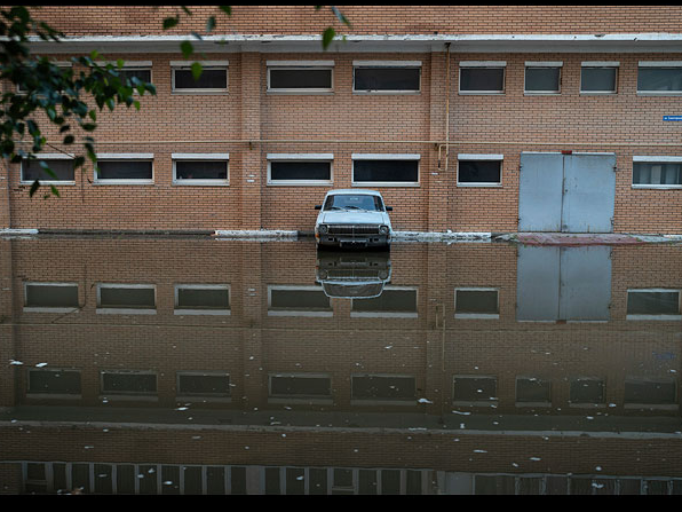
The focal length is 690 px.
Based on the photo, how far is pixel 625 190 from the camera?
1997 cm

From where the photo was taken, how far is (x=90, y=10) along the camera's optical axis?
19.8 m

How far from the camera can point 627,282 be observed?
39.4 feet

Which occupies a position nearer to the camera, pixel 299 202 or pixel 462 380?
pixel 462 380

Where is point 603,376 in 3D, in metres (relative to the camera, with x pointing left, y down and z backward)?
(-2.47, 1.13, -6.44)

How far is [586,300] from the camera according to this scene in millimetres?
10254

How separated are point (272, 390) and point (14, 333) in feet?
12.3

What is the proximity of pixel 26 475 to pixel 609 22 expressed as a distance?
19304 mm

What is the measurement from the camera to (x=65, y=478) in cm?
427

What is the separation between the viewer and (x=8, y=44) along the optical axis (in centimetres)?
335

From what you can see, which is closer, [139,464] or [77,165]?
[77,165]

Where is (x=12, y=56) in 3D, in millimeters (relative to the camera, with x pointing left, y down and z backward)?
(1617, -979, -3392)

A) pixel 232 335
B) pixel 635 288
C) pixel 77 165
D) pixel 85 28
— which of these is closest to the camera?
pixel 77 165

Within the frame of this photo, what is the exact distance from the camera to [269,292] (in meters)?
10.6

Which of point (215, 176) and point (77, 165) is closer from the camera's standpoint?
point (77, 165)

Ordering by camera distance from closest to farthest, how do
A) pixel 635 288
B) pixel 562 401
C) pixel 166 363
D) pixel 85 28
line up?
pixel 562 401
pixel 166 363
pixel 635 288
pixel 85 28

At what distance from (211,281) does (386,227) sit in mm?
5220

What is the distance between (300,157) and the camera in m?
20.2

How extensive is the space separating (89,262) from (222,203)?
6.96 meters

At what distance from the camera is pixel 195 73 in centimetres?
291

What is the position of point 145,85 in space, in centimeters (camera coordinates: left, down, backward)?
(99, -86, -349)

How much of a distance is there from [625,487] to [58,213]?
1969cm

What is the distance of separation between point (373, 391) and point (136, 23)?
17.0m
